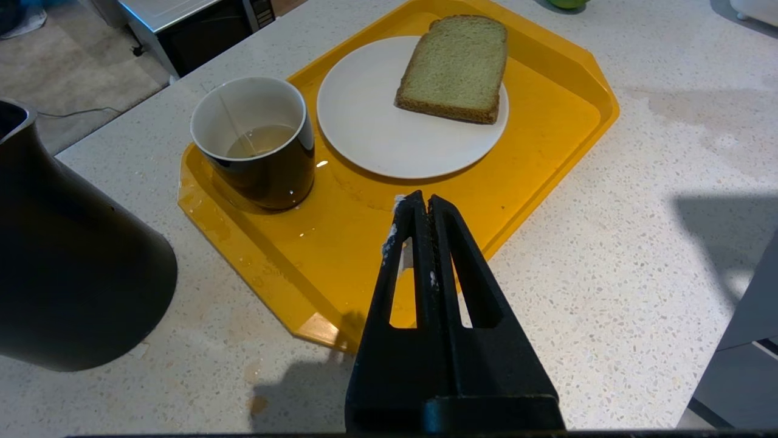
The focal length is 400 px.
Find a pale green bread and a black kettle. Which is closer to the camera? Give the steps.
Pale green bread: pixel (456, 67), depth ≈ 42.2 cm
Black kettle: pixel (67, 243), depth ≈ 24.1 cm
Compare the depths: 24.1 < 42.2
Answer: black kettle
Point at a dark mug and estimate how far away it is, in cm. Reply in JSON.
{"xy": [254, 143], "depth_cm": 36.1}
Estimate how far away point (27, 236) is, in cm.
21.7
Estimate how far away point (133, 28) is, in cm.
159.1
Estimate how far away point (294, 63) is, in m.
0.479
